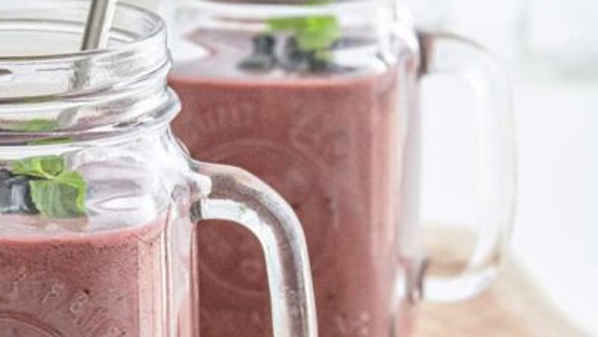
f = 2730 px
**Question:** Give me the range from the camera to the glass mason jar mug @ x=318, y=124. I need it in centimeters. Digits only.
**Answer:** 74.7

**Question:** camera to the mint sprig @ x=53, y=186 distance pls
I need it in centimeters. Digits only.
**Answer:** 63.5

